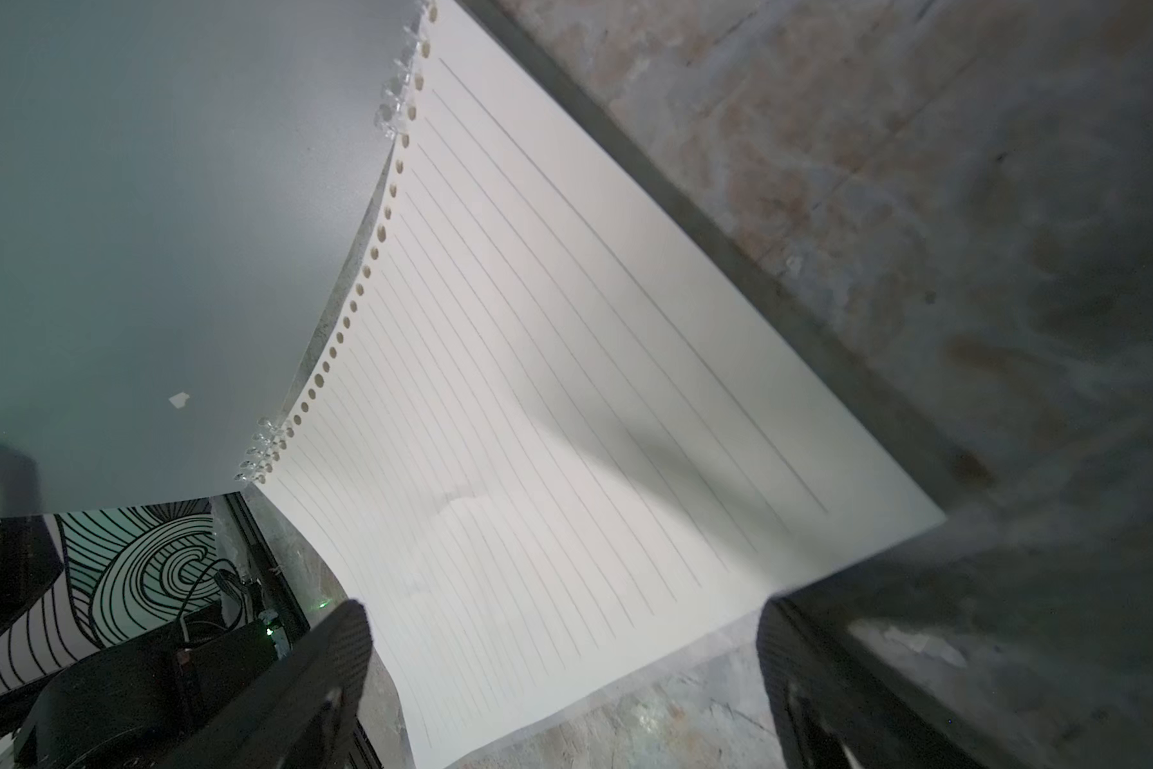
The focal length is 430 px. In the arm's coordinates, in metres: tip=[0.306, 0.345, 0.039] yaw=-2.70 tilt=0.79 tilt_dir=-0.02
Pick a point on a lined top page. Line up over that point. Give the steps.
Lined top page: pixel (593, 431)
Where the gripper would land: (629, 565)
Error right in the image ≈ -0.011 m
Error up in the image ≈ 0.034 m
Image right, in the arm's axes = (cos(yaw), sin(yaw)) = (cos(-2.70), sin(-2.70)) = (-0.904, -0.427)
Image up, in the arm's axes = (-sin(yaw), cos(yaw)) = (0.427, -0.904)
Move = error right × image right + error up × image up = -0.011 × (-0.904, -0.427) + 0.034 × (0.427, -0.904) = (0.024, -0.026) m
Target = tip + move = (0.306, 0.345) + (0.024, -0.026) = (0.330, 0.319) m
Distance to move = √(0.024² + (-0.026)²) = 0.035 m
Lined up already (within 0.02 m)? 0.035 ≥ 0.02, so no
